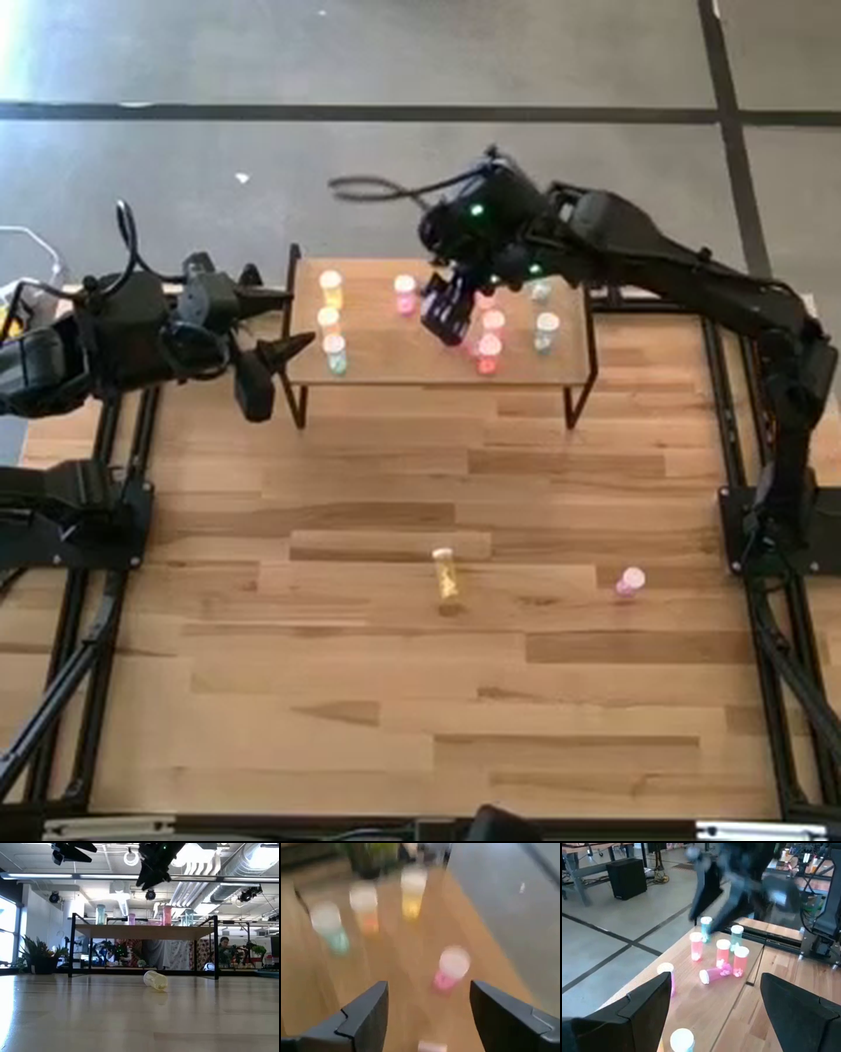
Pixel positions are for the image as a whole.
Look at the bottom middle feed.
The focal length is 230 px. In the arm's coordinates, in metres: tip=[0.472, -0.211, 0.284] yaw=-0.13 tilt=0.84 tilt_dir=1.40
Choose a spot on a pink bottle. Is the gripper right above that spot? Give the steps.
Pink bottle: at (451, 967)
Where the gripper would land: (416, 1029)
Gap right in the image ≈ 0.027 m
Gap up in the image ≈ 0.043 m
Image right, in the arm's axes = (cos(yaw), sin(yaw)) = (cos(-0.13), sin(-0.13)) = (0.992, -0.130)
Image up, in the arm's axes = (-sin(yaw), cos(yaw)) = (0.130, 0.992)
Move = gap right × image right + gap up × image up = 0.027 × (0.992, -0.130) + 0.043 × (0.130, 0.992) = (0.032, 0.039) m
Target = tip + move = (0.472, -0.211) + (0.032, 0.039) = (0.504, -0.172) m
Distance to move = √(0.032² + 0.039²) = 0.050 m
Lined up (within 0.02 m)? 0.050 ≥ 0.02, so no
